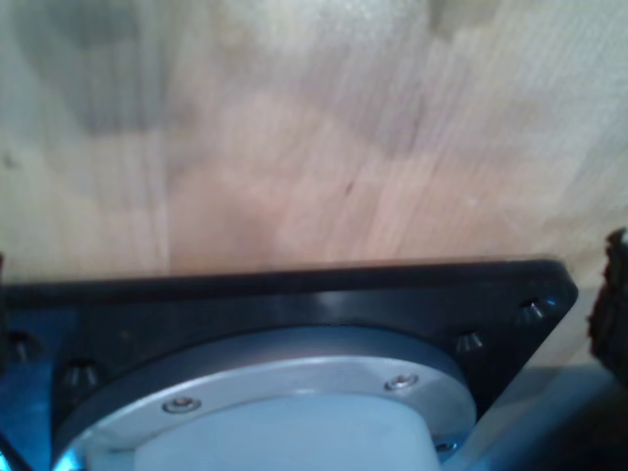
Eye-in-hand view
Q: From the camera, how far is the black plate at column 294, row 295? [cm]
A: ~13.2 centimetres
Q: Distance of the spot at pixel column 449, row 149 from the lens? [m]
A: ~0.115 metres
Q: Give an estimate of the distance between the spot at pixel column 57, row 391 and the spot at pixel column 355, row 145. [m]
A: ~0.091 metres
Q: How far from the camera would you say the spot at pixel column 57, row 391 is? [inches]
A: ~5.5 inches
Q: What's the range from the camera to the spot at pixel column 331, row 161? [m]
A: ~0.111 metres
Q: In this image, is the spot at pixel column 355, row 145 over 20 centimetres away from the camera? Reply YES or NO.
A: NO
